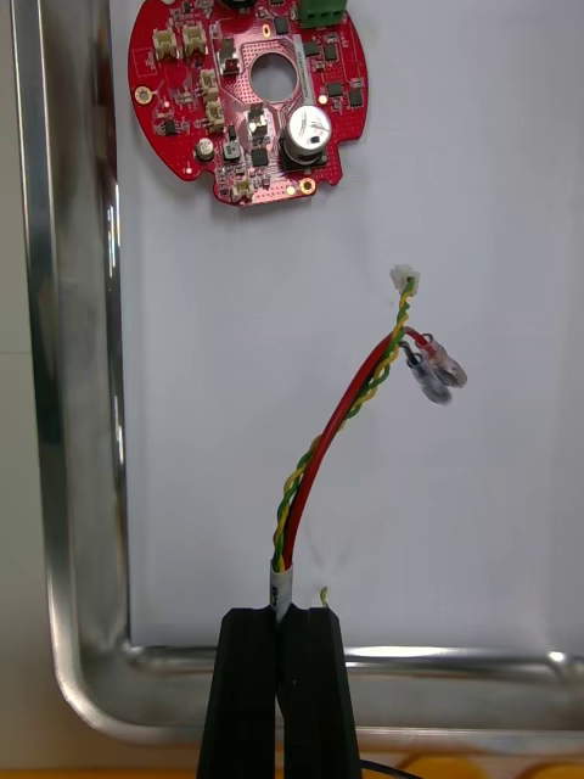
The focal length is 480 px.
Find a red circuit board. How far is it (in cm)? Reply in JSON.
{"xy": [170, 104], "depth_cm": 17.6}
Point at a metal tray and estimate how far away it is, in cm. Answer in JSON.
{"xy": [63, 63], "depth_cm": 16.7}
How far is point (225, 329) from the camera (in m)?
0.202
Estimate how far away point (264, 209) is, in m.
0.195
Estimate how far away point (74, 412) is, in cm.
18.3
